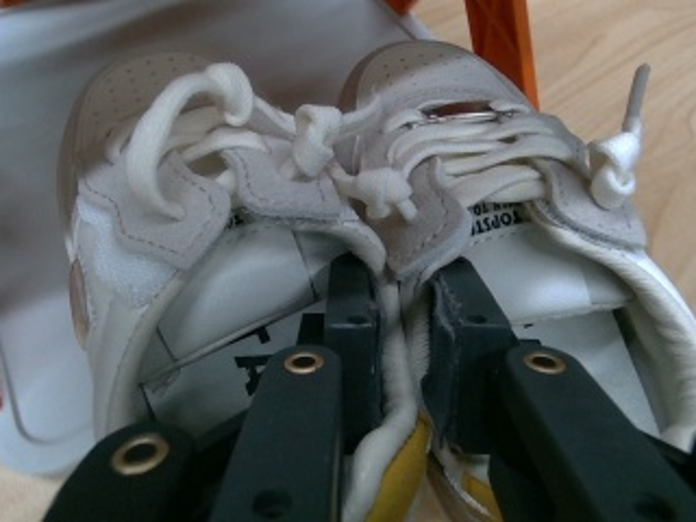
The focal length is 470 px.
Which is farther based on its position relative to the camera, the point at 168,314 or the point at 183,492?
the point at 168,314

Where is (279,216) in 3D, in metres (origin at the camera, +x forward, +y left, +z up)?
(0.094, 0.014, 0.009)

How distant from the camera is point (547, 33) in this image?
26.5 centimetres

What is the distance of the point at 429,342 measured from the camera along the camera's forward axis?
9.3 cm

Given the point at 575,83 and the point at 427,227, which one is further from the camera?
the point at 575,83

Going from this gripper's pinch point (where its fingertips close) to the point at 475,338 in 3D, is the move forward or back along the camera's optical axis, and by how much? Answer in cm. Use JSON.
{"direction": "back", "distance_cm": 3.6}

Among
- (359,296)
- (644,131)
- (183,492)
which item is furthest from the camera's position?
(644,131)

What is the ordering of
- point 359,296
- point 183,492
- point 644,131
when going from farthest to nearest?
point 644,131
point 359,296
point 183,492

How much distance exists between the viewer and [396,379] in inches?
3.54

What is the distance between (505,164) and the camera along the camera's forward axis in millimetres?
105

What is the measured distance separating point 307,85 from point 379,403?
190mm

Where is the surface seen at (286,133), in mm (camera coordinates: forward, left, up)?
(108, 14, 29)

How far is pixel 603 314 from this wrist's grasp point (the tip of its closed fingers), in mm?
55

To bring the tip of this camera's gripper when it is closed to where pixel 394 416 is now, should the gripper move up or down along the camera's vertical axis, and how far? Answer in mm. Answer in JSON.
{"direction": "down", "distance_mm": 21}

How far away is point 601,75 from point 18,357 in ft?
0.98

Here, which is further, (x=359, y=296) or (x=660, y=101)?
(x=660, y=101)

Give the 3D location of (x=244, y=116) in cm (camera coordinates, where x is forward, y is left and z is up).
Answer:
(10.4, 2.3, 3.2)

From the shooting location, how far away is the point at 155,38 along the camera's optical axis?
254mm

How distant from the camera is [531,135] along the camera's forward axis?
105 millimetres

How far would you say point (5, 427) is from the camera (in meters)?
0.15

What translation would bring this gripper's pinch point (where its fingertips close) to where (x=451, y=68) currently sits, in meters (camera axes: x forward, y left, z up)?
(0.016, -0.018, 0.059)

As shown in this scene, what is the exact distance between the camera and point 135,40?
253 mm

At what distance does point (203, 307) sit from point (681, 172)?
0.23m

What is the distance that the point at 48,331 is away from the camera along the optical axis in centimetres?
17.4

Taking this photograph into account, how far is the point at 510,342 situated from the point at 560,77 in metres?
0.22

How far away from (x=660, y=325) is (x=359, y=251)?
0.224 ft
